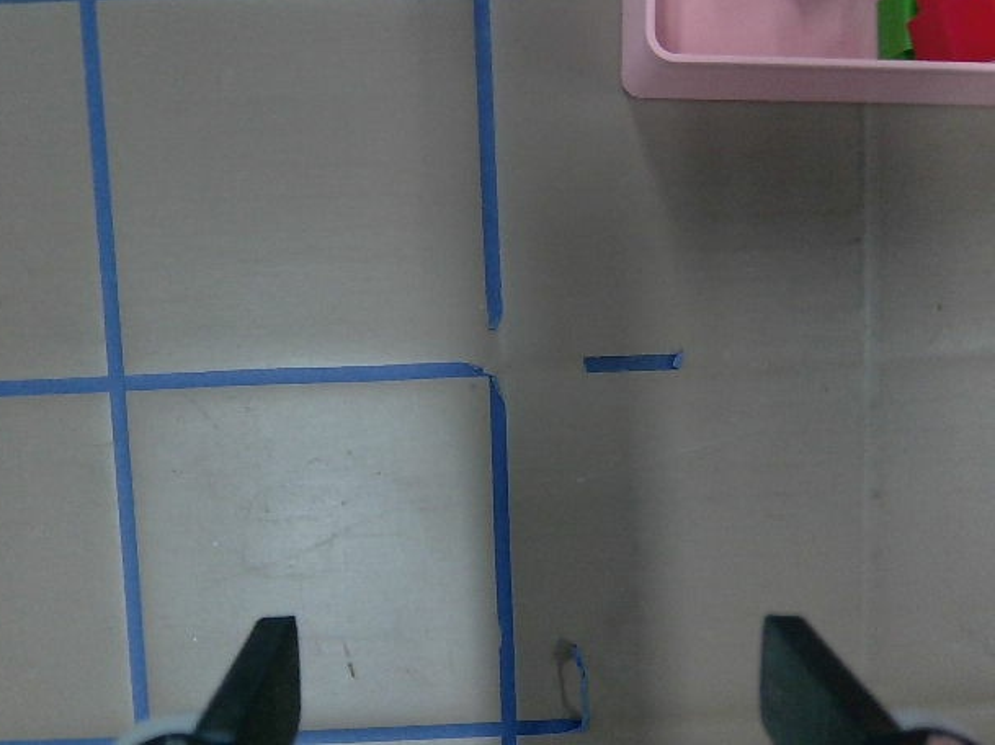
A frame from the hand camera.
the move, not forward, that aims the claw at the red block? Move the gripper 248 mm right and 209 mm up.
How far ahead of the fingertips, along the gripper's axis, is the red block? About 283 mm.
